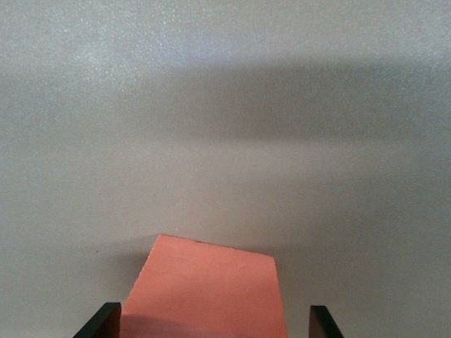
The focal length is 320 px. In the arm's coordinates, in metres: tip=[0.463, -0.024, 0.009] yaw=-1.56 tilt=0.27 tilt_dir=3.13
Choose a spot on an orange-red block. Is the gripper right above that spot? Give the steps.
Orange-red block: at (203, 332)
Where the gripper would land: (216, 321)
Error right in the picture: about -0.002 m
Error up in the picture: about 0.029 m (measured parallel to the ground, though from here the point appears below the landing spot)
Picture right, in the arm's axes = (cos(yaw), sin(yaw)) = (cos(-1.56), sin(-1.56)) = (0.011, -1.000)
Picture up, in the arm's axes = (-sin(yaw), cos(yaw)) = (1.000, 0.011)
Move = error right * picture right + error up * picture up = -0.002 * (0.011, -1.000) + 0.029 * (1.000, 0.011) = (0.029, 0.002) m
Target = tip + move = (0.463, -0.024) + (0.029, 0.002) = (0.492, -0.022) m
Length of the move = sqrt(0.029^2 + 0.002^2) = 0.029 m
Lined up (within 0.02 m)? 0.029 >= 0.02, so no
